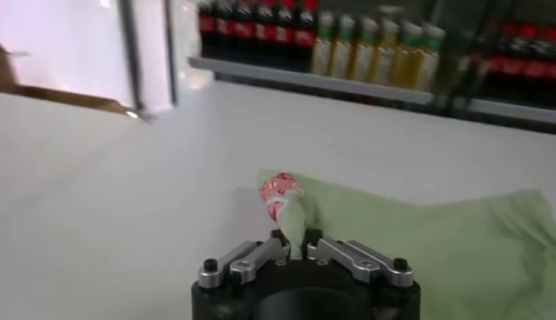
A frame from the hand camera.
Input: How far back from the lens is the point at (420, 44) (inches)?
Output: approx. 37.7 inches
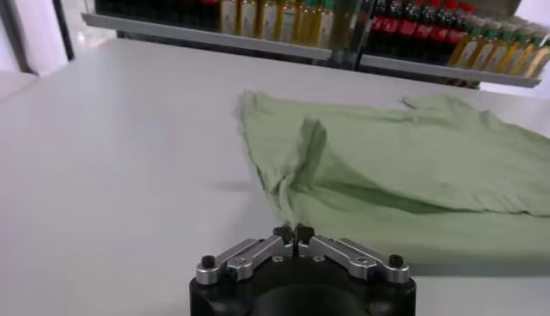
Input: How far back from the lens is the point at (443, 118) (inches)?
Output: approx. 19.8 inches
